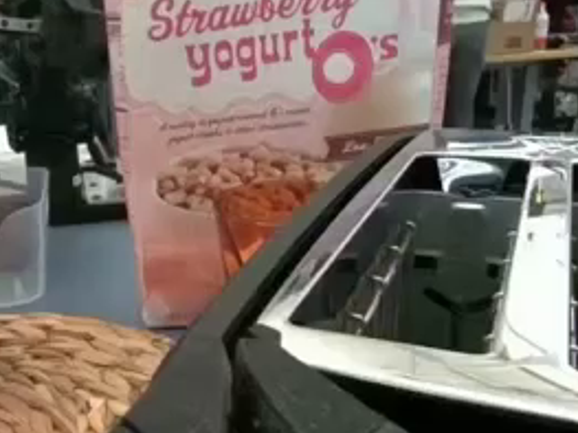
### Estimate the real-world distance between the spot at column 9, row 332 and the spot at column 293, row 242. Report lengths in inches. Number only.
14.0

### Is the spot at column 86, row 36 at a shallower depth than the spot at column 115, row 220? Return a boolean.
True

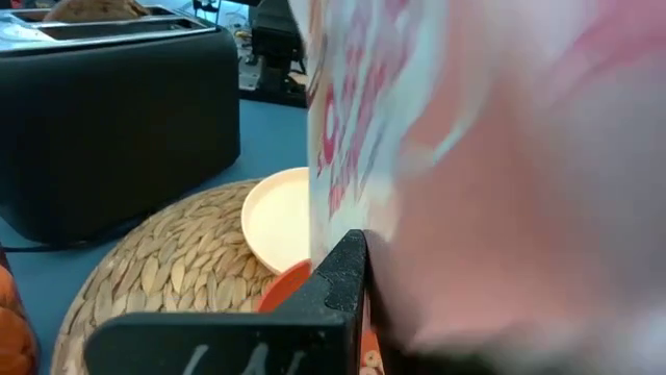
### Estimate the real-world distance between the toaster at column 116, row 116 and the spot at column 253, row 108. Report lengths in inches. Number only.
13.3

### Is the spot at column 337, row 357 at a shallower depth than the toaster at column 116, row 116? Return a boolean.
True

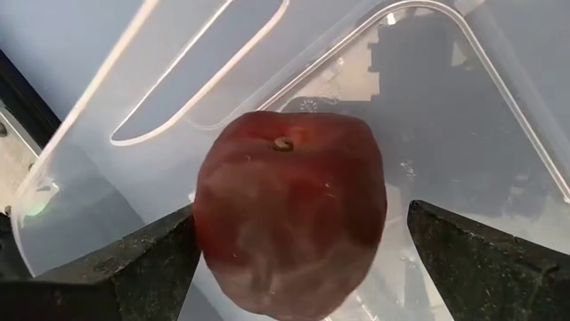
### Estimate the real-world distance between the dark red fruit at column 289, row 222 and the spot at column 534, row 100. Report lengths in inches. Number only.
3.6

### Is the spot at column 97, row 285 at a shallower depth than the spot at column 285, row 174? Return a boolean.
True

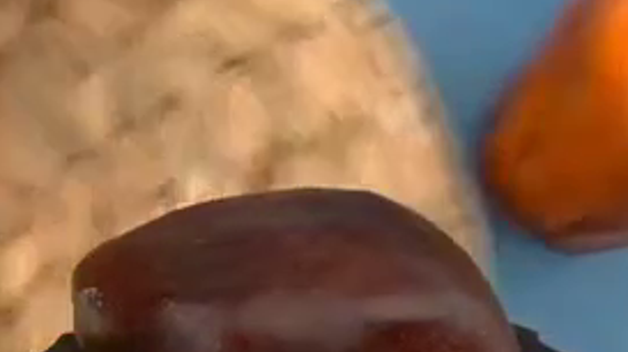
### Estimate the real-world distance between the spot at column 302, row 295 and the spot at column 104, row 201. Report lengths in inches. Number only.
5.3

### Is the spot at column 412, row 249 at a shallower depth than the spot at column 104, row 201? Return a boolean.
True

